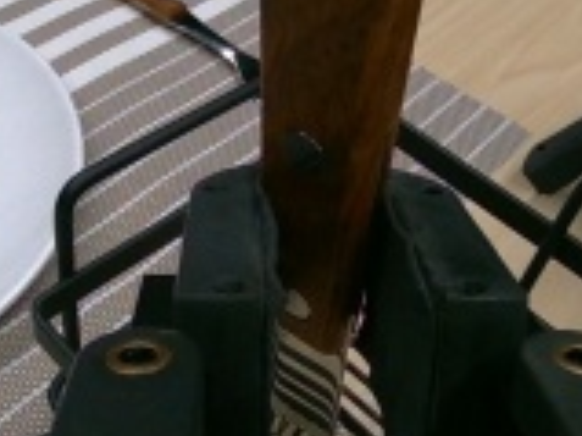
Checking: how far is the spot at (217,49) from my camera right now in centimeters? Number only. 36.0
Checking: how far is the spot at (140,346) from my camera right now in centimeters? Number only. 7.2
Checking: how far is the upright wooden-handled knife seen at (353,34) from my camera right now in centimeters? Number only. 7.7
Checking: how far is the spot at (155,104) from my camera right now in centimeters? Number only. 33.5
Checking: how far is the spot at (312,1) from my camera right now in centimeters? Number only. 7.7
